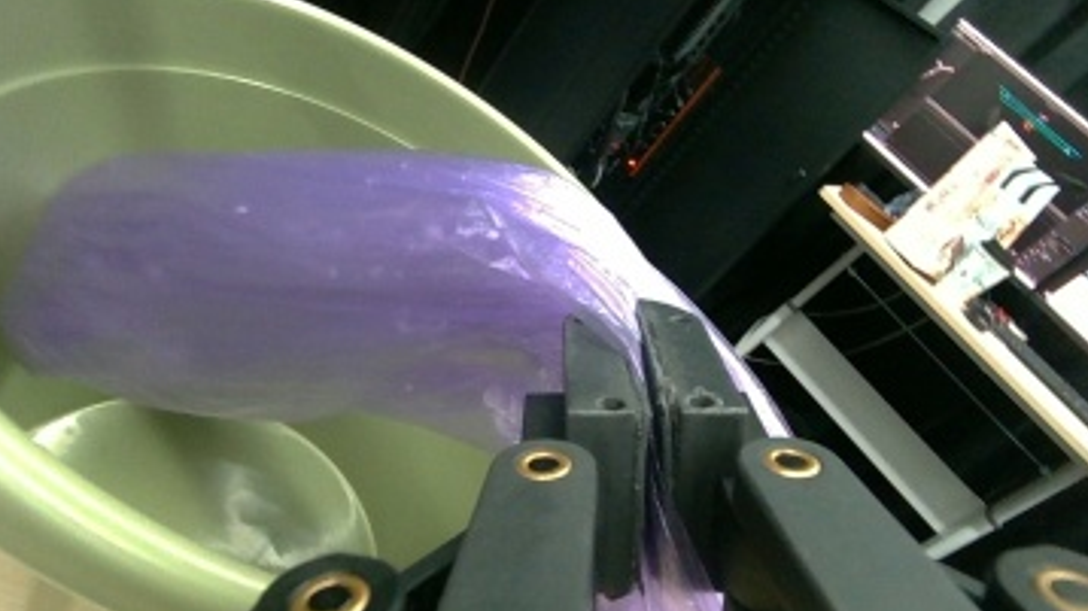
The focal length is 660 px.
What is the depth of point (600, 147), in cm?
196.6
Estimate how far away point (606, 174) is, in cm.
208.2
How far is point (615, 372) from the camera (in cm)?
8.7
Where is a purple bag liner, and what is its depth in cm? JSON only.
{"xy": [287, 287], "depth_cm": 12.2}
